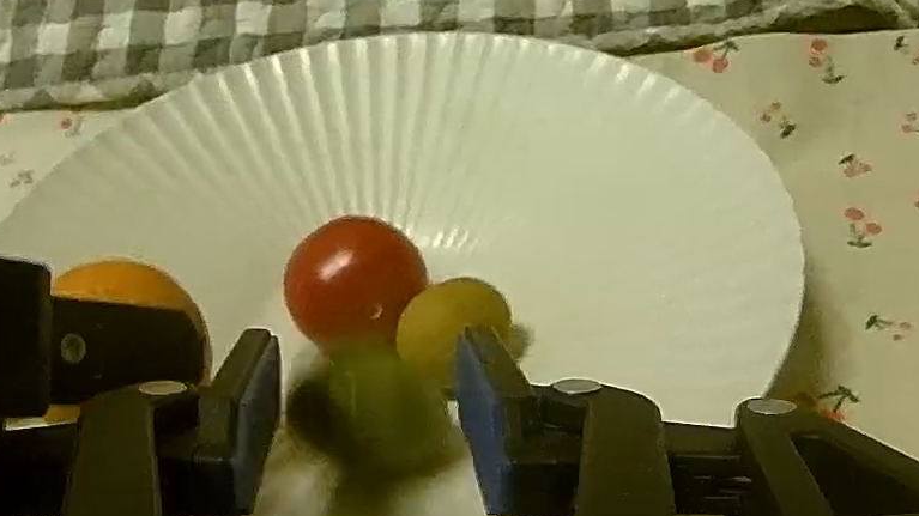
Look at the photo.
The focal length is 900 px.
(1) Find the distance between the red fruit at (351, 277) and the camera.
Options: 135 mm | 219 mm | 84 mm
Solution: 219 mm
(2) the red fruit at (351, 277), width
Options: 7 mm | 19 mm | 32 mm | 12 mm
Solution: 32 mm
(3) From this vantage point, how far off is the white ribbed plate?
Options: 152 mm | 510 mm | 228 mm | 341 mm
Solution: 228 mm
